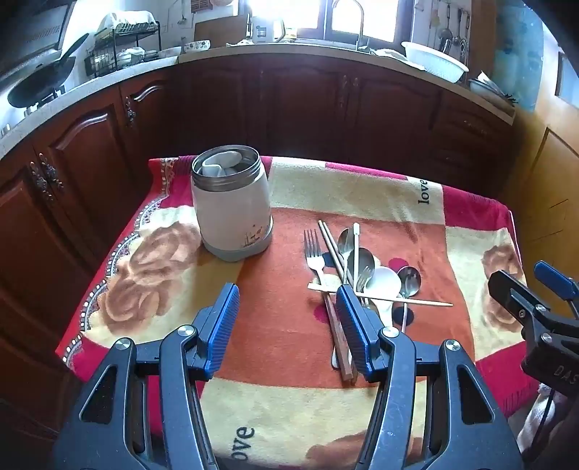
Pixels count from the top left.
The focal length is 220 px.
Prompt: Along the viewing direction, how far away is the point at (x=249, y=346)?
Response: 8.7 inches

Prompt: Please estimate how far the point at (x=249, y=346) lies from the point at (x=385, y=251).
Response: 9.3 inches

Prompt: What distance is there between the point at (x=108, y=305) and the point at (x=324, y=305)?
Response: 12.0 inches

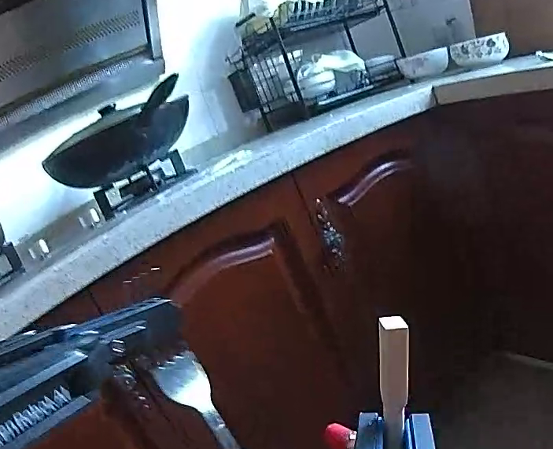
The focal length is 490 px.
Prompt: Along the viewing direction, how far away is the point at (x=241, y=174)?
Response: 31.1 inches

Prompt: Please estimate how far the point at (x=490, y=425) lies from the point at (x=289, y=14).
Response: 45.8 inches

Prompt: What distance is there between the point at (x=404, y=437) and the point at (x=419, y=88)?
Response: 40.5 inches

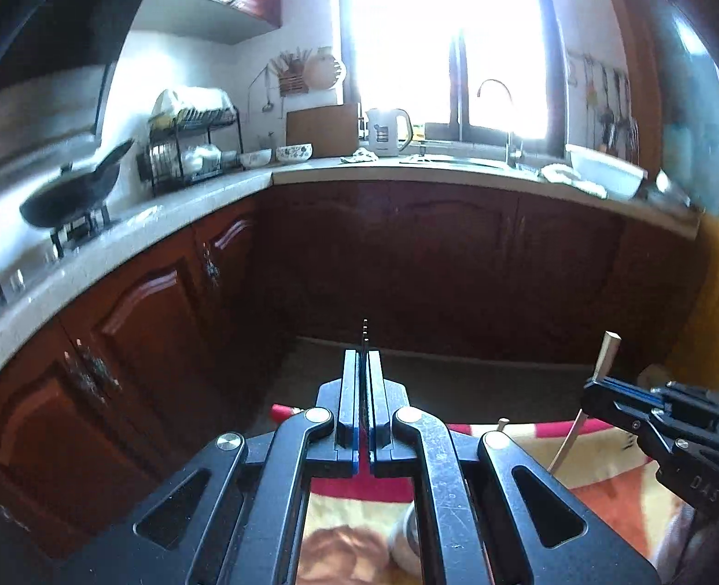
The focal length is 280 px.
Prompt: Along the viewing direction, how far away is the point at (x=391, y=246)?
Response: 36.5 inches

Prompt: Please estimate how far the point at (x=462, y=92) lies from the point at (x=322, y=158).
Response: 30.3 inches

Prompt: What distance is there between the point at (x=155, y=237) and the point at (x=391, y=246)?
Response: 27.5 inches

